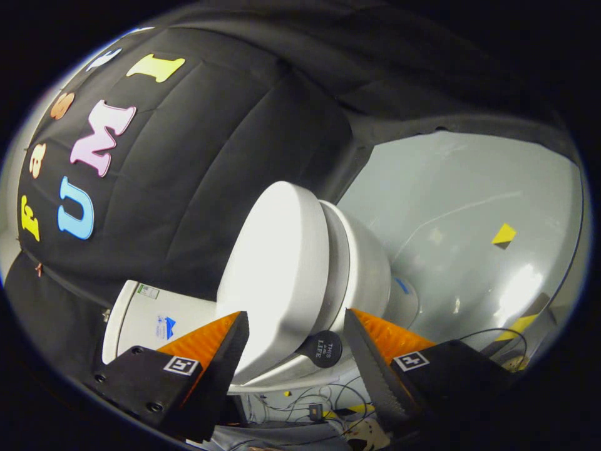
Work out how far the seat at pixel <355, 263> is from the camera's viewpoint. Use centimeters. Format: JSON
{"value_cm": 17.9}
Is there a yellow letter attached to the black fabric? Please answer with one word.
Yes
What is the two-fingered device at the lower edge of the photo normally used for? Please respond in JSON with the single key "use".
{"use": "grasping and holding objects"}
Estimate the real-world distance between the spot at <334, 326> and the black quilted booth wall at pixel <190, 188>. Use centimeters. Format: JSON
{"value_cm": 70.8}
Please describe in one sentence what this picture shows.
A wide-angle view shows a gripper with black and orange fingers in front of a white toilet with its lid down, beside black fabric decorated with colourful letters.
